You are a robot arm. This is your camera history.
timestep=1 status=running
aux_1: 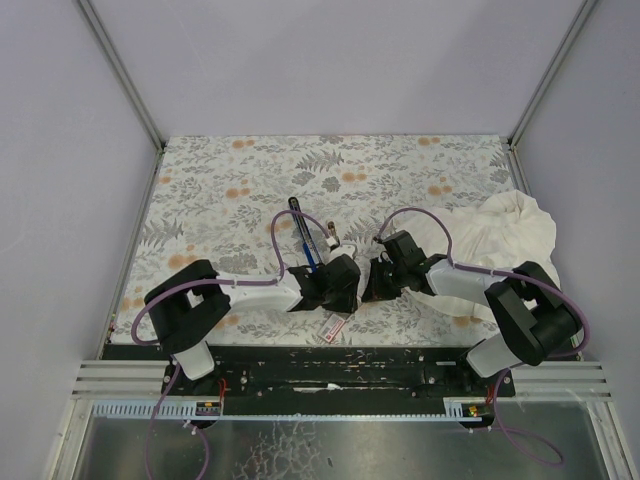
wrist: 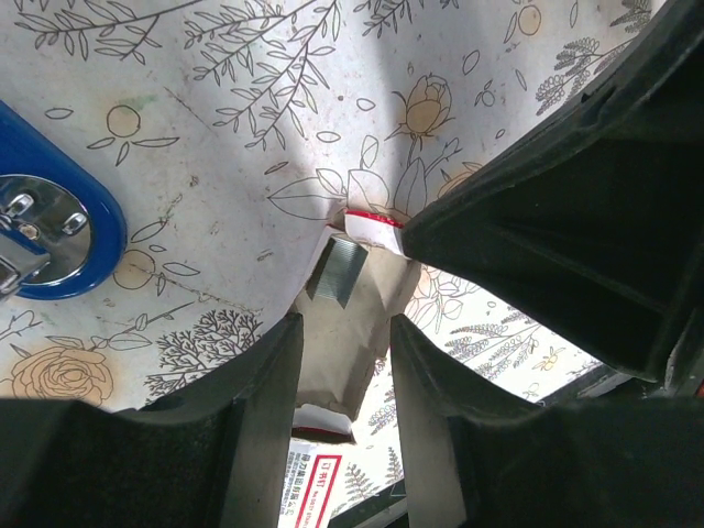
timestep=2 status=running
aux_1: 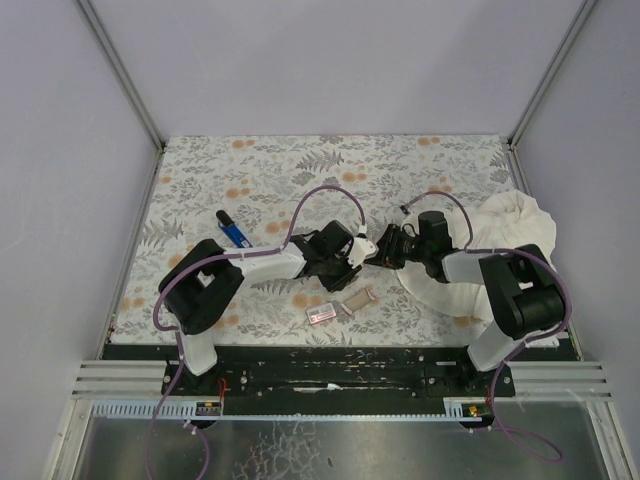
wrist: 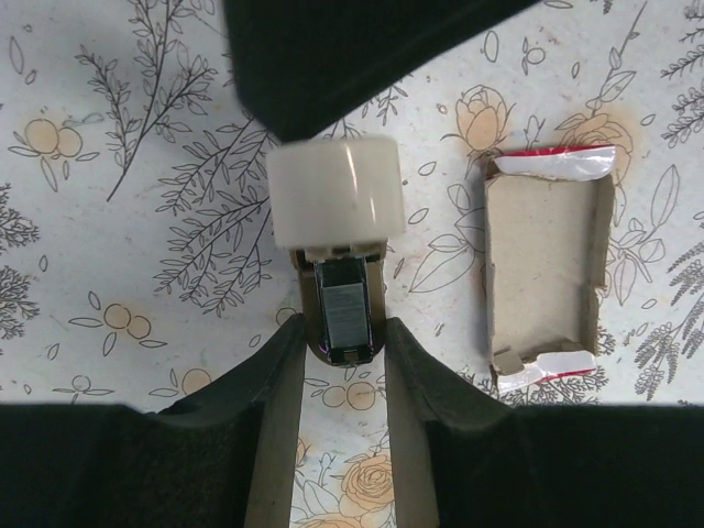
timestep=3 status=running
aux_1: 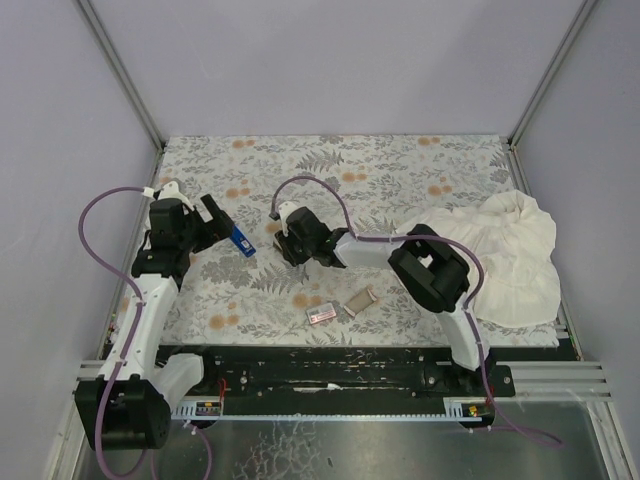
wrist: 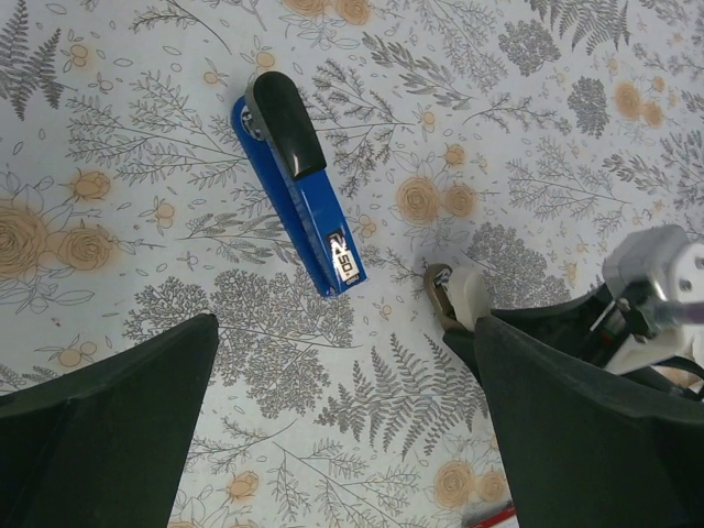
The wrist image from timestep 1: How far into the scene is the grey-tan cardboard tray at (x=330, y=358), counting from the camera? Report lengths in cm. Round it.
Somewhere near 16 cm.
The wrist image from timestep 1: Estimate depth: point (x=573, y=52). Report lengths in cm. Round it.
I'd say 15 cm.
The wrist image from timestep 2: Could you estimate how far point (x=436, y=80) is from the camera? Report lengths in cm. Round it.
13 cm, roughly.
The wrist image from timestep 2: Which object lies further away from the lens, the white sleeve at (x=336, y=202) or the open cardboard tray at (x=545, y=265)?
That would be the open cardboard tray.
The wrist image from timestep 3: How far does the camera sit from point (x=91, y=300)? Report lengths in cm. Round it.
Point (x=91, y=300) sits about 26 cm away.
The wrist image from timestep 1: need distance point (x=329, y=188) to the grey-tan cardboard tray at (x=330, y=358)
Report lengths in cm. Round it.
Around 6 cm.
